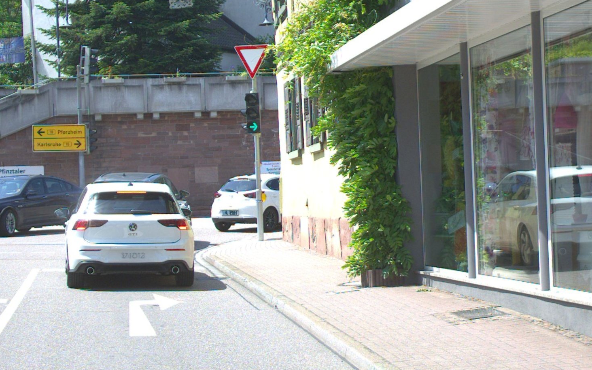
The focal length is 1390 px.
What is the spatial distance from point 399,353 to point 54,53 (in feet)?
197

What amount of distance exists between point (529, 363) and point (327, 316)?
4.27m

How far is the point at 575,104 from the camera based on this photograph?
12730 mm

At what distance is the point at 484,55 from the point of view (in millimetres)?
14085

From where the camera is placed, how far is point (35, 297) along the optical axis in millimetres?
17402

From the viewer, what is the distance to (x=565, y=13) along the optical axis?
38.0 ft

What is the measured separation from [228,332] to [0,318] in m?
2.75

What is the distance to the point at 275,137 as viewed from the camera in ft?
179

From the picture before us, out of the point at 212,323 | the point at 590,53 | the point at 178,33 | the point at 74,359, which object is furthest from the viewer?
the point at 178,33

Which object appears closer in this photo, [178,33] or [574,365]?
[574,365]

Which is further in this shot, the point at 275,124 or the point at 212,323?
the point at 275,124

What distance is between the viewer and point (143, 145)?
53.7 metres

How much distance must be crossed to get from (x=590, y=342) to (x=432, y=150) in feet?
19.1

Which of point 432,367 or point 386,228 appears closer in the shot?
point 432,367

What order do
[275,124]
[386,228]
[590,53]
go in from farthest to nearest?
1. [275,124]
2. [386,228]
3. [590,53]

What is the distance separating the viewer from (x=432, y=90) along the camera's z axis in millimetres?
16369

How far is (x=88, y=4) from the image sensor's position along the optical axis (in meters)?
61.2

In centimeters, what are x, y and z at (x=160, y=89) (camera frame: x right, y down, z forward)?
(-520, -363, 5325)

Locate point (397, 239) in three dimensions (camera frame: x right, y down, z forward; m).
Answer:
(1.20, 0.63, 16.26)

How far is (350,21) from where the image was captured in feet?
53.6

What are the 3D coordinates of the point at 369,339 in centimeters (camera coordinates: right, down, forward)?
(64, 133, 1200)

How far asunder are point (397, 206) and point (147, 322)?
3473 mm

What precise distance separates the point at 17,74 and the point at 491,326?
51.0 meters
